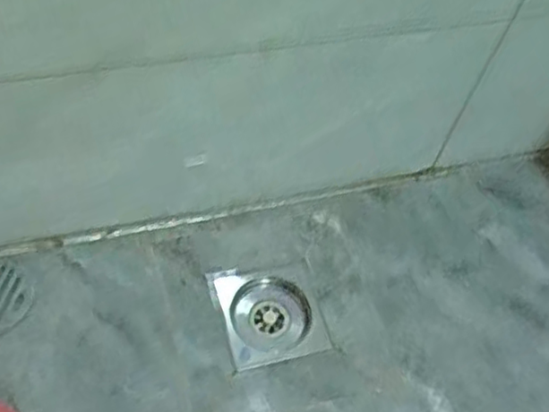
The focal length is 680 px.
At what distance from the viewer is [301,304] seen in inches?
27.13

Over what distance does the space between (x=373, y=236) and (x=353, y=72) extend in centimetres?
20.1

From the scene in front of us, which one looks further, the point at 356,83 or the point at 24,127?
the point at 356,83

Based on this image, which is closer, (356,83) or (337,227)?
(356,83)

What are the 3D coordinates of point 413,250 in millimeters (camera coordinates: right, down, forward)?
(146, 47, 725)

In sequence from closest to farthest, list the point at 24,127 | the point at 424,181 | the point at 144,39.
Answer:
the point at 144,39
the point at 24,127
the point at 424,181

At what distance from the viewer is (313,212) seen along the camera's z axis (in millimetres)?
736

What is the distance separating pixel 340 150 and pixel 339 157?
0.034 ft

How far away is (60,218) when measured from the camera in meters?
0.657

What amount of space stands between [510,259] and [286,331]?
260mm

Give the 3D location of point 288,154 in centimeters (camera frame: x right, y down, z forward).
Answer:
(1.4, -5.1, 68.1)

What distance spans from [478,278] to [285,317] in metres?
0.210

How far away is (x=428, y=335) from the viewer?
0.677 m

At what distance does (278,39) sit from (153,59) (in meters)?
0.097

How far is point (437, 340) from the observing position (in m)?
0.676

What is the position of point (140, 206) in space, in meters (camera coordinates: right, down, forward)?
(-0.133, 0.000, 0.675)

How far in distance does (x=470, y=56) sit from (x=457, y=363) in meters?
0.291

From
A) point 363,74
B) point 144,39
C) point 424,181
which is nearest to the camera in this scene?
point 144,39

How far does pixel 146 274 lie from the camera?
0.668 metres

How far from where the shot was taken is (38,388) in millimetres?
591

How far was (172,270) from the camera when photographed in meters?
0.676

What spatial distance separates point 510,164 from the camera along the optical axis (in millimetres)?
789

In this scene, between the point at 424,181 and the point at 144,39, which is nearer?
the point at 144,39
